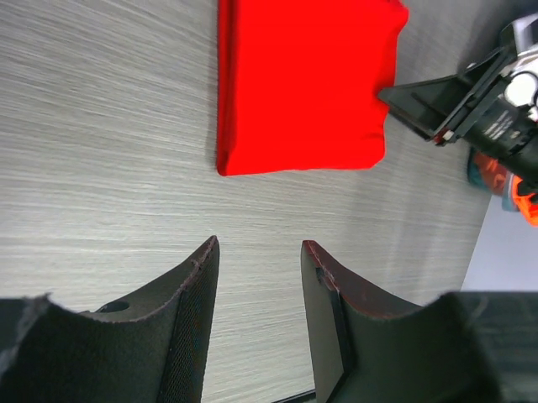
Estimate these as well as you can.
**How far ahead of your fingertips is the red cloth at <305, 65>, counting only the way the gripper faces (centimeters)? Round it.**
24

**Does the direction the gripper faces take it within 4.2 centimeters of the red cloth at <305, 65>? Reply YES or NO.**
NO

